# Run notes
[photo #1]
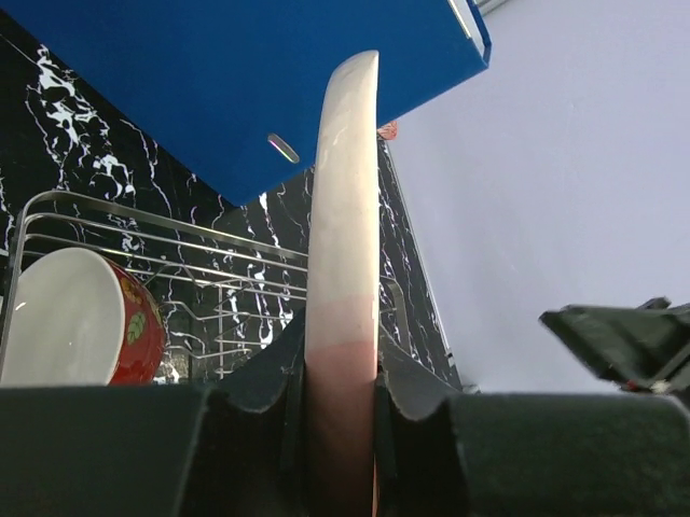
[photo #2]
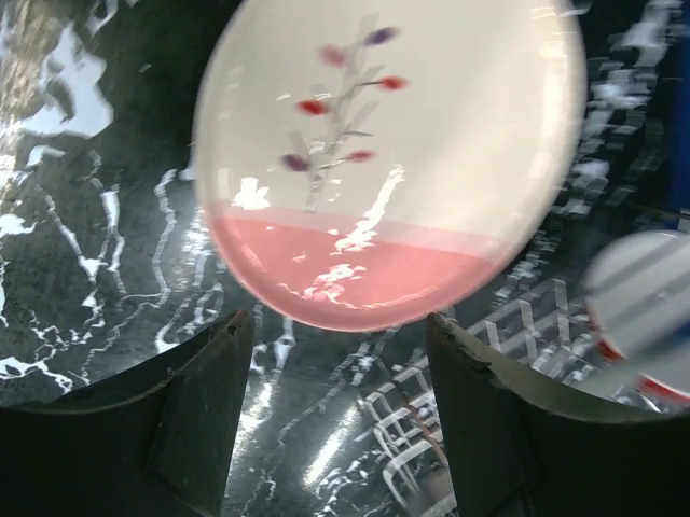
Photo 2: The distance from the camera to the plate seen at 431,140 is nine inches.
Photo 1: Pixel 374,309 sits four inches from the camera.
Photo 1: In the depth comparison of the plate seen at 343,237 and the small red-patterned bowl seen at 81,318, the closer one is the plate.
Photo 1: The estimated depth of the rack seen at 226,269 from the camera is nineteen inches.
